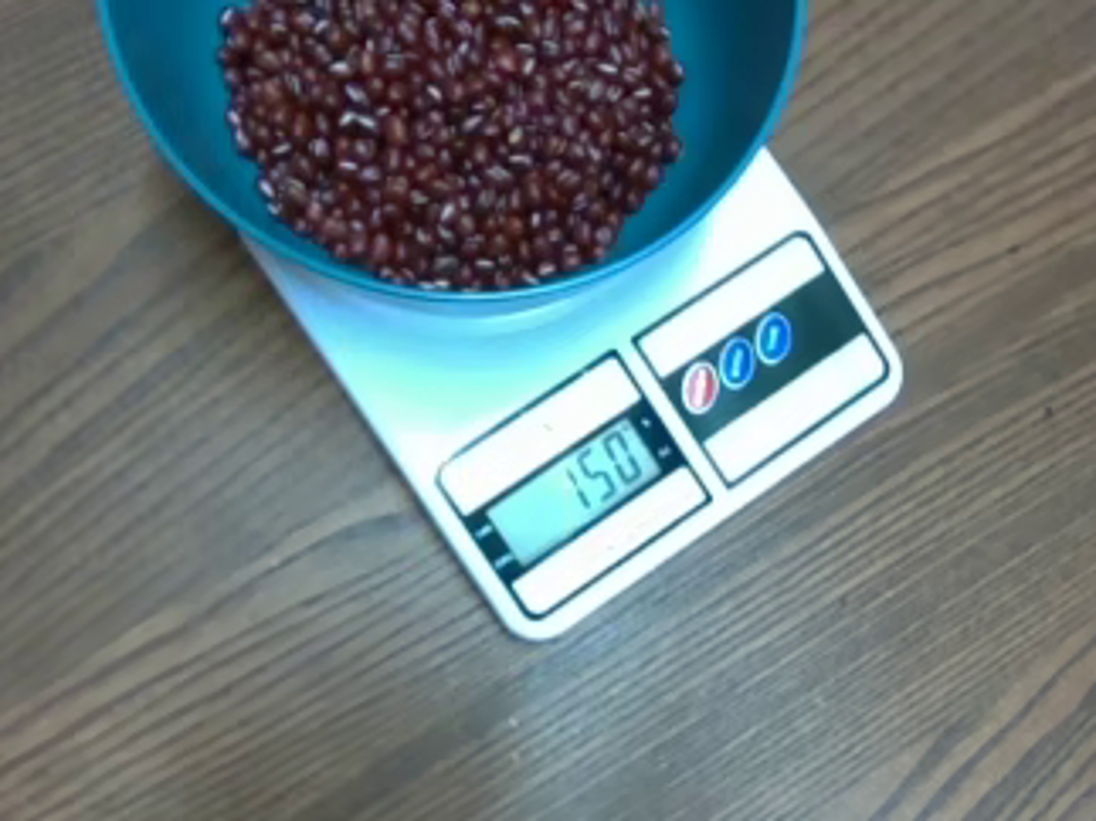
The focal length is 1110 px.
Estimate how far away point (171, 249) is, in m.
0.343
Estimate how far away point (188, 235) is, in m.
0.344
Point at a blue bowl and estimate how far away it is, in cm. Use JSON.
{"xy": [734, 15], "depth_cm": 30.0}
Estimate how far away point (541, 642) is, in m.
0.344
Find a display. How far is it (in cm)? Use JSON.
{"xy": [561, 500], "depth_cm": 33.2}
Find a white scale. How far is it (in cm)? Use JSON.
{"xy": [598, 415], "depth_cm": 33.5}
